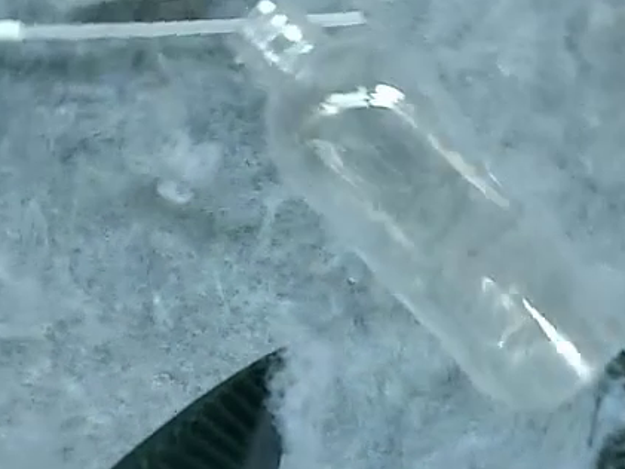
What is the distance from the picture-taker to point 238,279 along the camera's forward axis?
18.3 cm

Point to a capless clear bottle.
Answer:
(423,241)

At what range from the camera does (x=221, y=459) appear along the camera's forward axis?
0.336ft

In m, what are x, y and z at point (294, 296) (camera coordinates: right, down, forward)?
(-0.005, 0.017, 0.185)

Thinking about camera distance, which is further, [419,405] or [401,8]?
[419,405]

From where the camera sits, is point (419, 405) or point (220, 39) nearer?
point (220, 39)

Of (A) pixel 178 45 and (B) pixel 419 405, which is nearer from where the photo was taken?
(A) pixel 178 45

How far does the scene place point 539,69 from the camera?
0.588 ft

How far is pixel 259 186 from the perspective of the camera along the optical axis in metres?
0.179

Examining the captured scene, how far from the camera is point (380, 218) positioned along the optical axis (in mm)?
183

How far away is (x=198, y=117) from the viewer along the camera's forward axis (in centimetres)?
17.4

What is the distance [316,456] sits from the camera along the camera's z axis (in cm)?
19.6

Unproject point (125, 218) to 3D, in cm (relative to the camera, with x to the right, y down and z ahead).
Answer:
(-4.9, -0.4, 17.8)

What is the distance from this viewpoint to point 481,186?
184 millimetres

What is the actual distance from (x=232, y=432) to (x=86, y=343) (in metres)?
0.089

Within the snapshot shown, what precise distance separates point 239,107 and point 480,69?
6.4cm

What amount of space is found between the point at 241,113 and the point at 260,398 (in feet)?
0.276

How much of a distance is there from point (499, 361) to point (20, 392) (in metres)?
0.136
